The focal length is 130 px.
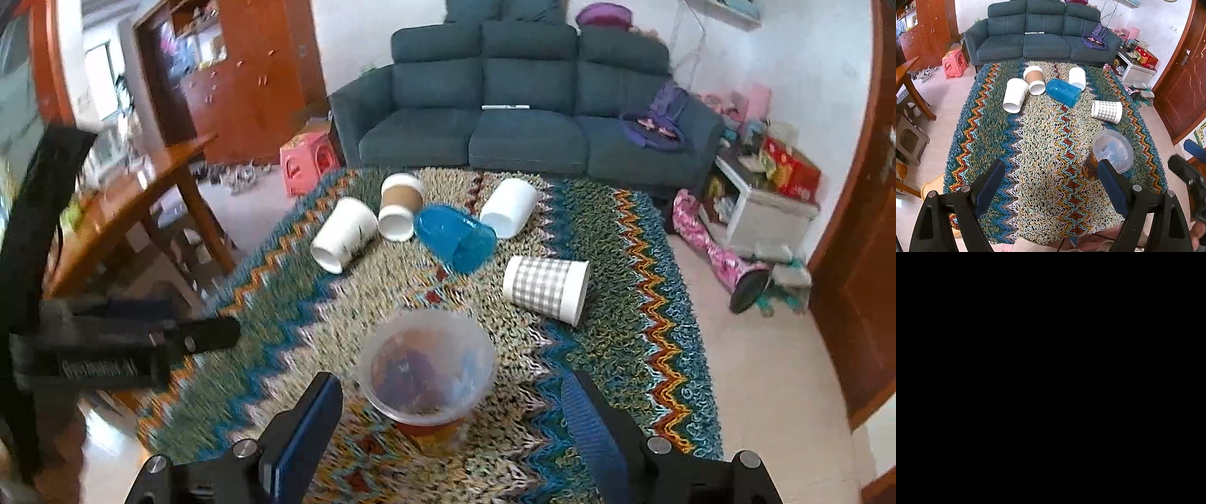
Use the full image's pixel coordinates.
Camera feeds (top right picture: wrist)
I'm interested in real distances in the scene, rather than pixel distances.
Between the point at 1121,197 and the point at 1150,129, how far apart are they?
1710 mm

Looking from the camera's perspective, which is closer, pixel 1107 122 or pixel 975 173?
pixel 975 173

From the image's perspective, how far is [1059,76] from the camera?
0.51 meters

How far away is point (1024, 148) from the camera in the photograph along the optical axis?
0.32m

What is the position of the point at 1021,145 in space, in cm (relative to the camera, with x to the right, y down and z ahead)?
(-7.4, 4.8, 32.4)

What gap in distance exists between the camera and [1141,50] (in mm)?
1326

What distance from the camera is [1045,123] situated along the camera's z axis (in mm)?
372

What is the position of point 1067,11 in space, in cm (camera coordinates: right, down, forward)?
(24.0, -166.4, 139.2)

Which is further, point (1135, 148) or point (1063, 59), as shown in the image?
point (1063, 59)

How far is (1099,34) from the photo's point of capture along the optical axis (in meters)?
1.56

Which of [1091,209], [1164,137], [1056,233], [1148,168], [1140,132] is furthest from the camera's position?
[1164,137]

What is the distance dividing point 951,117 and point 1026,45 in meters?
1.15

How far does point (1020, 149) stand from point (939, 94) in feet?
5.67

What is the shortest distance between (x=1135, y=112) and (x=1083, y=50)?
4.153 feet

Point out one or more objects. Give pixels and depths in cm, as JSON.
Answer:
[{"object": "blue translucent cup", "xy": [1063, 91], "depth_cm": 38.4}, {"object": "checked cup", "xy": [1106, 111], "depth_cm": 35.9}, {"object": "pink stool", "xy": [954, 63], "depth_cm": 129.1}, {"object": "blue sofa", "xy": [1046, 46], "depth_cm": 135.7}, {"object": "plain white cup", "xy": [1077, 77], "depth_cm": 43.9}, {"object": "brown-sleeved cup", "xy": [1034, 80], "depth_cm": 39.4}]

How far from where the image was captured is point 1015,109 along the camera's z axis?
14.44 inches

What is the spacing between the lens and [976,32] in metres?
1.15

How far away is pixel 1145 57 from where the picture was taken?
4.258ft
